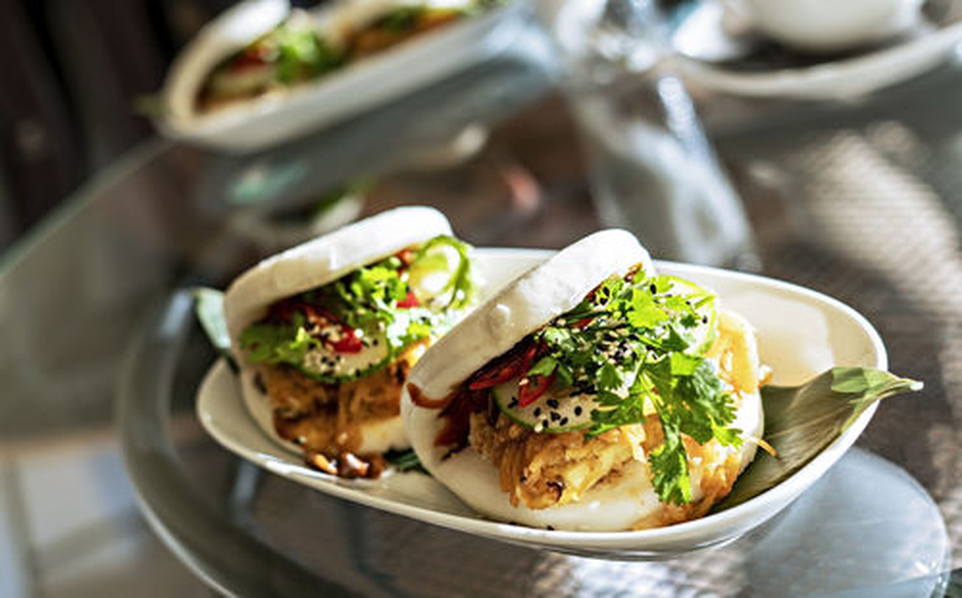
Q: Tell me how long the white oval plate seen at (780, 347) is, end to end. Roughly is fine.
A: 22 centimetres
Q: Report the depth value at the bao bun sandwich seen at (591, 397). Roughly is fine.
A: 52 centimetres
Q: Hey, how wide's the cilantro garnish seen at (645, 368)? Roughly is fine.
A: 5 centimetres
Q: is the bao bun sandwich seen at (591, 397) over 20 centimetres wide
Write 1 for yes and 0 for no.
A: 0
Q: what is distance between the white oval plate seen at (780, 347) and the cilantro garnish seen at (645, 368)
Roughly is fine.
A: 7 centimetres
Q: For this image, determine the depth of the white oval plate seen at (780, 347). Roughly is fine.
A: 56 centimetres
